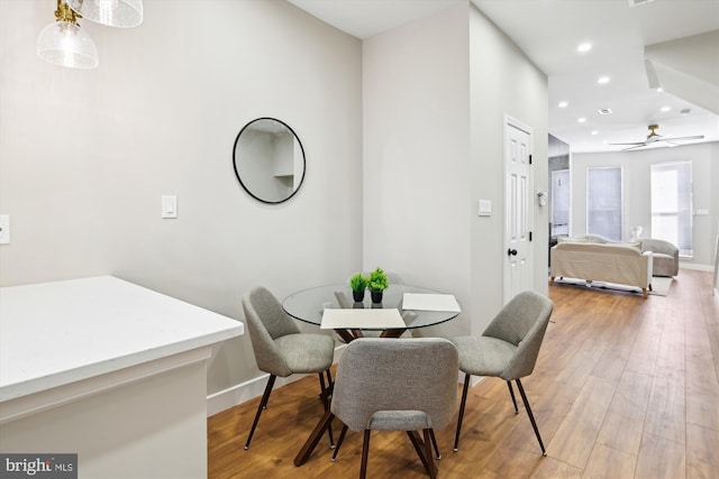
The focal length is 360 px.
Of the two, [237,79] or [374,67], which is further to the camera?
[374,67]

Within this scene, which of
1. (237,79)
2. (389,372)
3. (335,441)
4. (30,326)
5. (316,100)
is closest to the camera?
(30,326)

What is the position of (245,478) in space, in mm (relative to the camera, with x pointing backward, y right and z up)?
(-1726, -542, -1137)

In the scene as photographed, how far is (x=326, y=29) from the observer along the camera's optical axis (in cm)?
294

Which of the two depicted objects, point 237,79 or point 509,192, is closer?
point 237,79

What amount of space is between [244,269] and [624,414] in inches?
103

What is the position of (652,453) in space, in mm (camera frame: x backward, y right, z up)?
(-1900, 1531, -1122)

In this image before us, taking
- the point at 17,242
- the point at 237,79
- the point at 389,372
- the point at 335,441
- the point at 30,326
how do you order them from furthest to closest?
the point at 237,79 > the point at 335,441 > the point at 17,242 > the point at 389,372 > the point at 30,326

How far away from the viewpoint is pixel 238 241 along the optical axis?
7.91 ft

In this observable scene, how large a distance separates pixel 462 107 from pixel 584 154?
28.7ft

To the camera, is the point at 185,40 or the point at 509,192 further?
the point at 509,192

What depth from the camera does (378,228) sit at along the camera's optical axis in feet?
10.5

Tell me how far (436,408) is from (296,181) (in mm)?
1890

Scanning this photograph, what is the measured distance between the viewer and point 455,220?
2.71 m

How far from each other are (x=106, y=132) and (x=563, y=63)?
4133 mm

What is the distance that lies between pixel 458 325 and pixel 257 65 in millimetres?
2336

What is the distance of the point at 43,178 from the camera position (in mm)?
1677

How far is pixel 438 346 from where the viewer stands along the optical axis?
1.36 metres

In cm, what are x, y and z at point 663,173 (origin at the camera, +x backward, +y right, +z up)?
(-857, 717, 156)

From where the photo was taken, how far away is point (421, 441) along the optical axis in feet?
5.97

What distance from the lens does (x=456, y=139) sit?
268cm

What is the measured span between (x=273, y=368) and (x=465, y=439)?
1145 mm

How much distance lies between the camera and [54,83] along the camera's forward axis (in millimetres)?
1692
